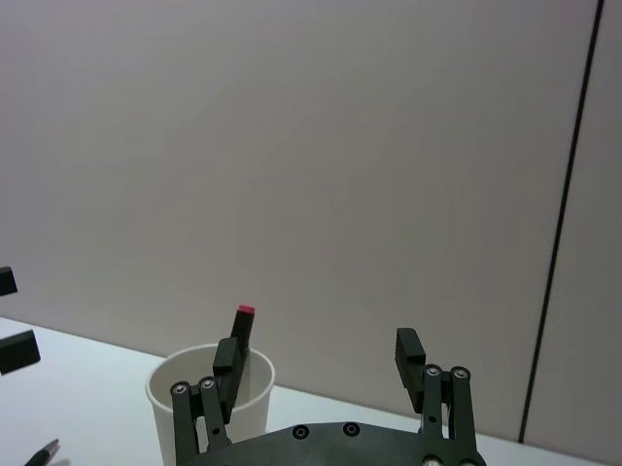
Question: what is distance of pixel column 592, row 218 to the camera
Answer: 30 centimeters

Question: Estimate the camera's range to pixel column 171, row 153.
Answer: 43 centimeters

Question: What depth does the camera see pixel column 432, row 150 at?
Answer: 33 centimeters

